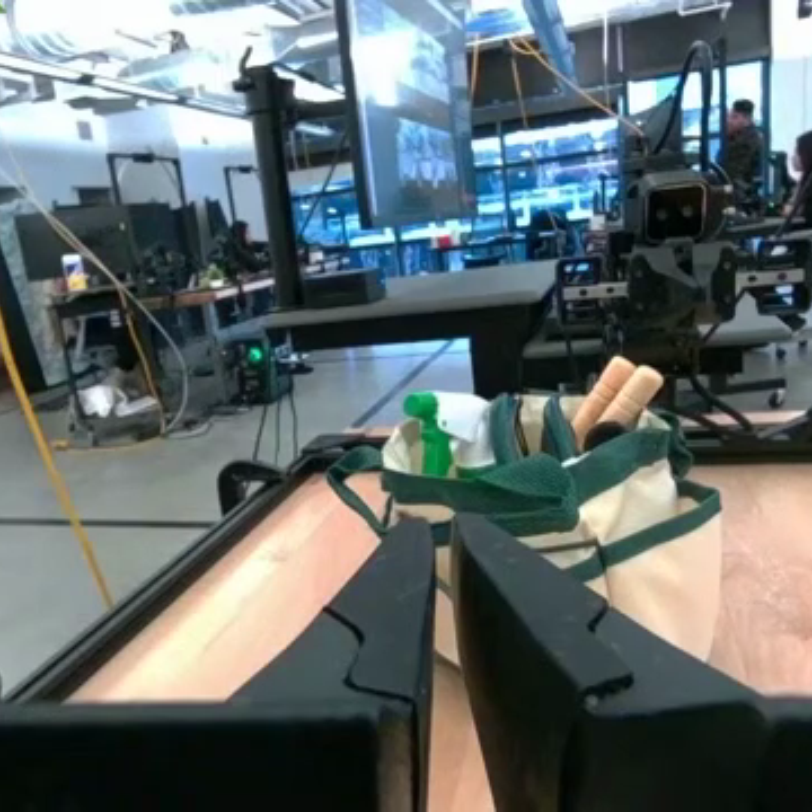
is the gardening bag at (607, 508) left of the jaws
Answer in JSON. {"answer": false}
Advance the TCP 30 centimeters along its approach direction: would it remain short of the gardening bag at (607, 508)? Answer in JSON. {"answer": false}
